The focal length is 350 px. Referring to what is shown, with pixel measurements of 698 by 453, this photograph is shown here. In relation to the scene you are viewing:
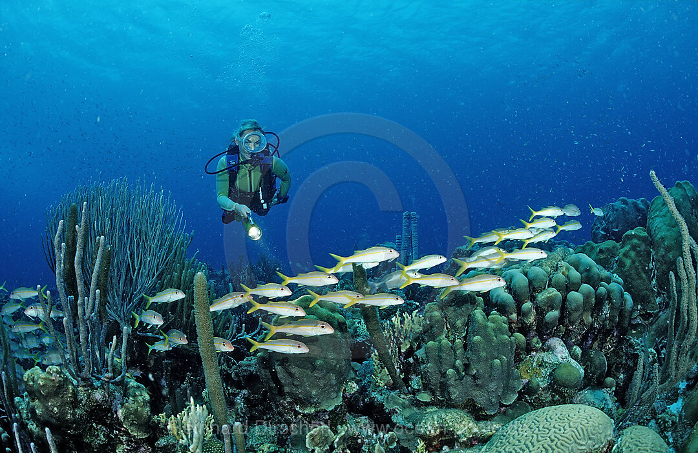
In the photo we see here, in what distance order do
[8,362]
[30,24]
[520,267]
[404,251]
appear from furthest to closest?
[30,24]
[404,251]
[520,267]
[8,362]

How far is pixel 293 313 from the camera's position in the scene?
358 centimetres

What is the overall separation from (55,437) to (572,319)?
545 cm

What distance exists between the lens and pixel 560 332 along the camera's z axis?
4258 mm

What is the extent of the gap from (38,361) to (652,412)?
7287 millimetres

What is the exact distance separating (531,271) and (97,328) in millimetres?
4916

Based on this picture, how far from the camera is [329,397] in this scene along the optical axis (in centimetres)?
366

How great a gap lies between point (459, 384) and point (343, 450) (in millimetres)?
1343

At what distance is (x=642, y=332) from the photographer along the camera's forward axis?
15.4 ft

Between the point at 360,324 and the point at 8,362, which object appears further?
the point at 360,324

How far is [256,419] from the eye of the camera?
12.7 ft

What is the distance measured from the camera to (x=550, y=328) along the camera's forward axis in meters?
4.14

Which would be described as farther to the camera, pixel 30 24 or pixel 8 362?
pixel 30 24

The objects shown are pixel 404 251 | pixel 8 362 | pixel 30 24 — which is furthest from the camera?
pixel 30 24

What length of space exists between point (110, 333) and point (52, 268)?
121 cm

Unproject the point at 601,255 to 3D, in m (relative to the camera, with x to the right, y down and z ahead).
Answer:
(4.52, 0.53, 6.18)

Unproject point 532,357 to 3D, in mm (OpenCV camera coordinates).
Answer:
(2179, 1559, 4094)

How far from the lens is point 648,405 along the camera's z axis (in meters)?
3.42

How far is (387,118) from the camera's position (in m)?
67.8

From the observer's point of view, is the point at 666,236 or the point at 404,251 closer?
the point at 666,236

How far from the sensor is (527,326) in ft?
13.9

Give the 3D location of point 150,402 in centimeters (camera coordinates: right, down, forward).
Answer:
(-221, 197, 384)

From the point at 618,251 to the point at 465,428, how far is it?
4.39 metres
